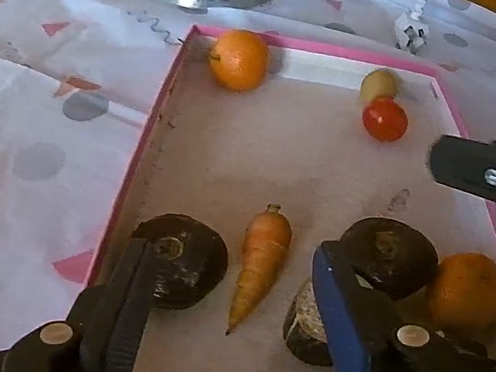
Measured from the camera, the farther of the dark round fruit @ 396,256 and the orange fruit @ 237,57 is the orange fruit.
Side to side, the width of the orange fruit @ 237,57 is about 39 mm.
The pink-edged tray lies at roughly 248 mm from the camera.
